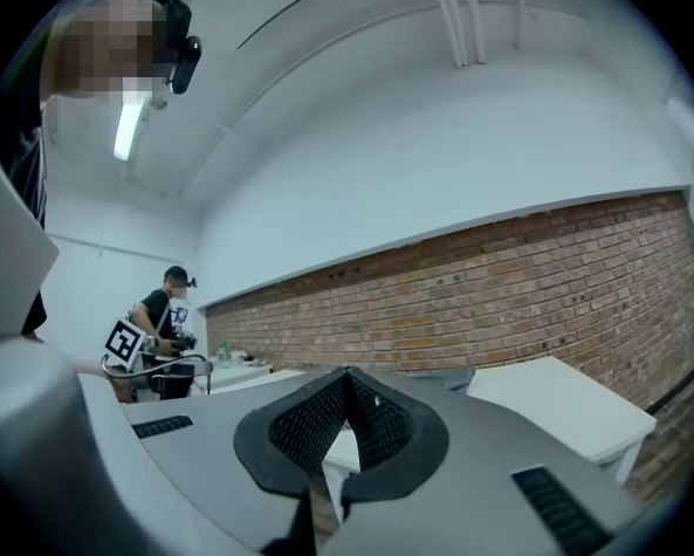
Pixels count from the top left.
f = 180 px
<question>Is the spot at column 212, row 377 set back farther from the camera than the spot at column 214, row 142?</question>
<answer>No.</answer>
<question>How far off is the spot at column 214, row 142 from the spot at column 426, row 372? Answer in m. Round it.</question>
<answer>About 3.0 m.</answer>
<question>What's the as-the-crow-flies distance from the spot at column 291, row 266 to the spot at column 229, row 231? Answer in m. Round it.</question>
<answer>About 1.2 m.</answer>
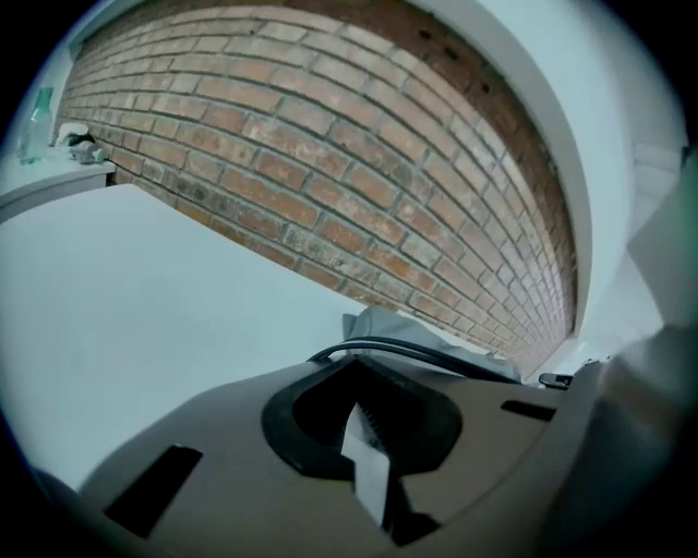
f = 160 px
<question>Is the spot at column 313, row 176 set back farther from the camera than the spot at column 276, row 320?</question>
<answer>Yes.</answer>
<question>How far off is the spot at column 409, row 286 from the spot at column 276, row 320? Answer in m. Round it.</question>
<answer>About 0.4 m.</answer>
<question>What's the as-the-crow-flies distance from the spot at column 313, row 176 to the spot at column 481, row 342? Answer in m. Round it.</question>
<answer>About 0.9 m.</answer>
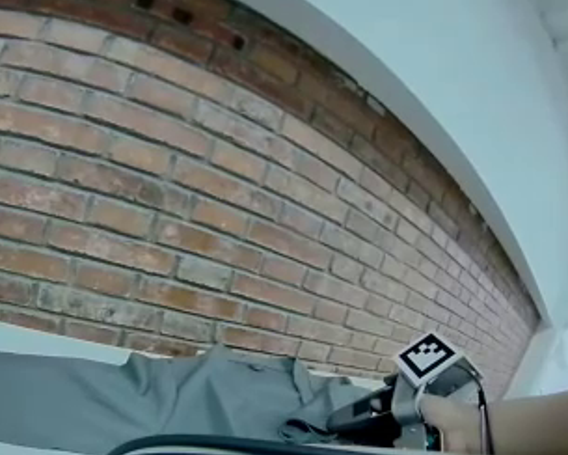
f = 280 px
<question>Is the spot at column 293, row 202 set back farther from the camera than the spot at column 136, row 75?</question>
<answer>Yes.</answer>
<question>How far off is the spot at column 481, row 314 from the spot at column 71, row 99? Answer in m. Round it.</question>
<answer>About 1.7 m.</answer>
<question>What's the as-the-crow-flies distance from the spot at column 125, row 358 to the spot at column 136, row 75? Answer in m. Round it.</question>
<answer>About 0.5 m.</answer>
